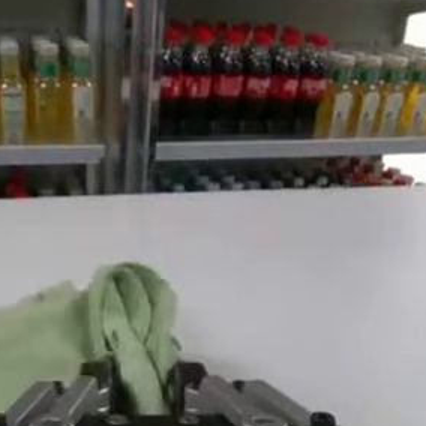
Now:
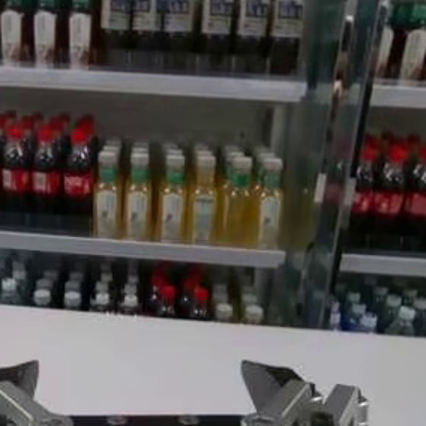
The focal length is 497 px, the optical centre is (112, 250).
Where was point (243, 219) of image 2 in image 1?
[58, 113]
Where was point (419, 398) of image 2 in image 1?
[203, 242]
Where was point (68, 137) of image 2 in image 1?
out of view
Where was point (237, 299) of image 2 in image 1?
hidden
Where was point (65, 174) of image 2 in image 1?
out of view
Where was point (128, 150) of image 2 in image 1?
out of view
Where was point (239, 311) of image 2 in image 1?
hidden
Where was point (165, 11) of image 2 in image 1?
out of view
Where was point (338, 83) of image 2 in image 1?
out of view
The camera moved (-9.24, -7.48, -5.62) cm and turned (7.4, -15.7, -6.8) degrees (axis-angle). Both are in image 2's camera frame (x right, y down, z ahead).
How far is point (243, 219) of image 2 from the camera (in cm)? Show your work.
Match in image 1: (58, 113)
Lens distortion: small
With the camera's turn undone = (58, 113) rotated by (-7.4, 15.7, 6.8) degrees = (207, 182)
Shift in y = 182 - 219 = -37 px
Pixels from centre = 182 - 250 = -68 px
Depth = (focal length * move down - pixels from centre * move ahead) / shift = (497 * (-7.48) - (-68) * (-5.62)) / (-37) = (-3717.56 - 382.16) / (-37) = -4099.72 / (-37) = 110.8 cm
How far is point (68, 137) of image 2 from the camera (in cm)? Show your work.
Match in image 1: out of view, so can't triangulate
Estimated depth ≈ 112.2 cm
